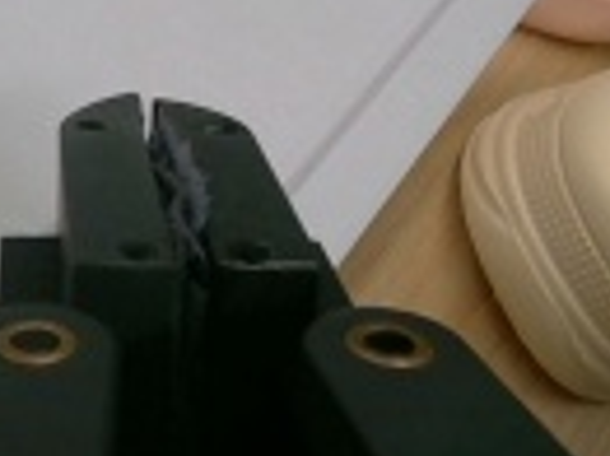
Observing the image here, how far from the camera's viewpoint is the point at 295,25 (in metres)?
0.14

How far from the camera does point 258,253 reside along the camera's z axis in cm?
8.3

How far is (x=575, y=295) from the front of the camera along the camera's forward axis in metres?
0.33

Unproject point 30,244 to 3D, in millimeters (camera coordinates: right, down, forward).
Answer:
(-25, 2, 90)

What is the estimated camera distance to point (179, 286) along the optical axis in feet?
0.26

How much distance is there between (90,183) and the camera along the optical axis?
0.282 feet

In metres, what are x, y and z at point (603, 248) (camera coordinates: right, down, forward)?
(0.084, 0.005, 0.327)

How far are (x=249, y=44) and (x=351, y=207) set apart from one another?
2.5cm

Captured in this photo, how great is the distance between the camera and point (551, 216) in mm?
336

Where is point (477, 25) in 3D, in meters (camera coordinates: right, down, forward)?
(0.023, -0.029, 0.152)

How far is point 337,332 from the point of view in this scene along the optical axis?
78mm

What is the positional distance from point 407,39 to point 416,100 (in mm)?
11

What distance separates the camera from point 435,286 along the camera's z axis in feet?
1.18

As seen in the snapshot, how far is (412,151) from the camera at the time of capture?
0.444ft
